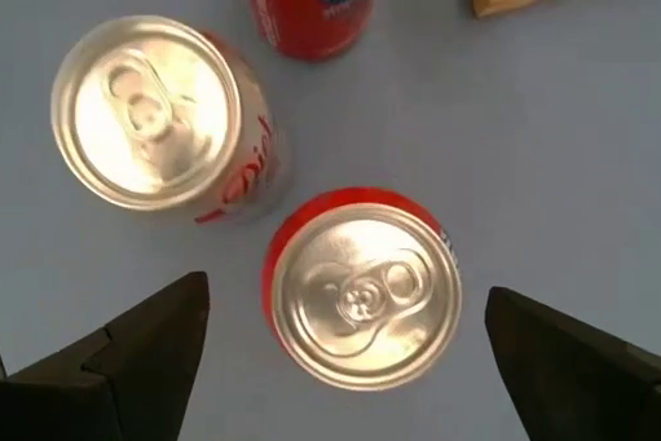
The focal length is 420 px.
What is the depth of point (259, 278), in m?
0.240
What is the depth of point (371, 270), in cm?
12.2
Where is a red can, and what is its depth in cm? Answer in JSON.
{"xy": [312, 27], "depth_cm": 18.8}
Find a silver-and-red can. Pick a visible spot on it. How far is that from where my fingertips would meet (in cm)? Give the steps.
Where the fingertips would meet: at (356, 304), depth ≈ 10.9 cm
Silver-and-red can: at (364, 291), depth ≈ 12.3 cm
Forward = object depth - fingertip depth = 12.3 - 10.9 = 1.4 cm
Right of the fingertips ≈ 0.4 cm
Down from the fingertips ≈ -0.1 cm
Straight-line distance = √(forward² + right² + down²) = √(1.4² + 0.4² + (-0.1)²) = 1.5 cm
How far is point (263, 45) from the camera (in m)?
0.233
